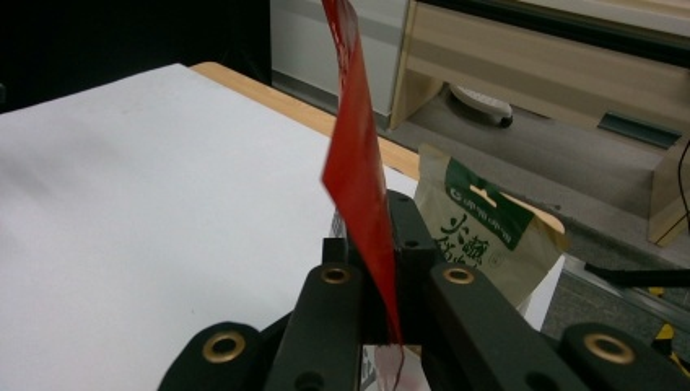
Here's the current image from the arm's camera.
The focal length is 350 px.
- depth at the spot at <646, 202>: 1450 mm
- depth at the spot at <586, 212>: 1385 mm
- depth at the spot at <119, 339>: 313 mm
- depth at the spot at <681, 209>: 1195 mm
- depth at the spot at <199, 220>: 427 mm
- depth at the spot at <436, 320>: 69 mm
